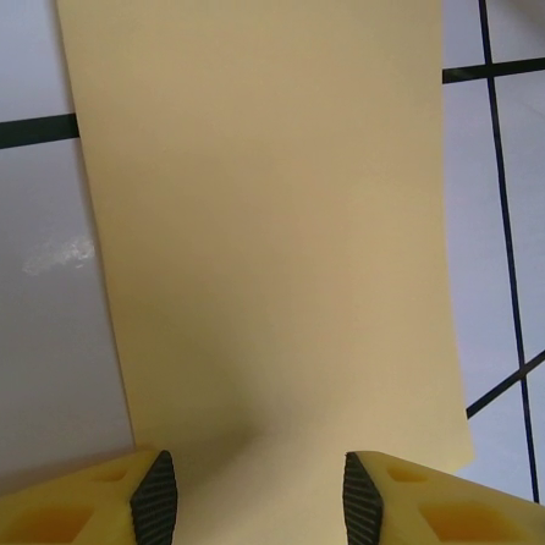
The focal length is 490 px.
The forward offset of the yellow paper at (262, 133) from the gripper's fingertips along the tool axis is 3.8 centimeters.
